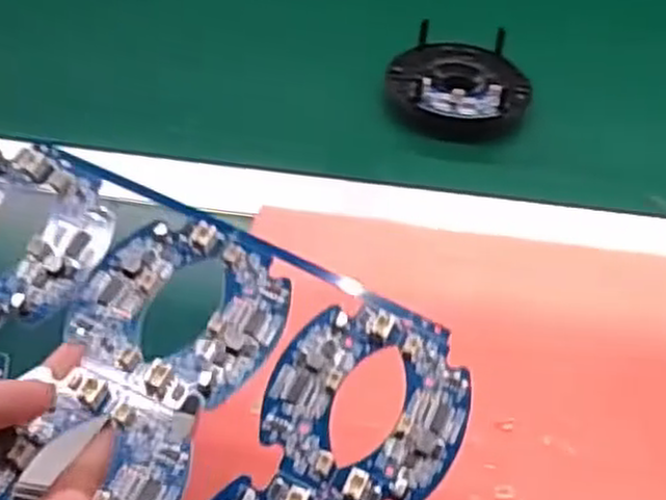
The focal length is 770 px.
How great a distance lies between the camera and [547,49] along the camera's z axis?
3.364 ft

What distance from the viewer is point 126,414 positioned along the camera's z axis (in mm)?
245

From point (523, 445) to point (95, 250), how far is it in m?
0.211

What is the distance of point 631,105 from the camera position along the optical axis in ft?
3.298

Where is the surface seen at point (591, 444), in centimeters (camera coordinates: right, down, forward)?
(12.3, 9.2, 35.5)

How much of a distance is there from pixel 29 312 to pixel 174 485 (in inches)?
3.27

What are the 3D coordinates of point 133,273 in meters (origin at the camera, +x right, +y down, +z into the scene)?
(-0.067, 0.008, 0.272)

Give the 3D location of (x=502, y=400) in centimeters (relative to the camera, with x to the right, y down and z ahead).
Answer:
(8.5, 7.5, 37.8)

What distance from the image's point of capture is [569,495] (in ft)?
1.113

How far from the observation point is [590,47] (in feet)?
3.295

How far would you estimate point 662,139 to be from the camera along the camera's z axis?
100.4 centimetres

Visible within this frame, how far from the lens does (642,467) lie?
342mm

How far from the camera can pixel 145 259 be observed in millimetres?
277

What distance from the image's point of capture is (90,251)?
0.287 metres
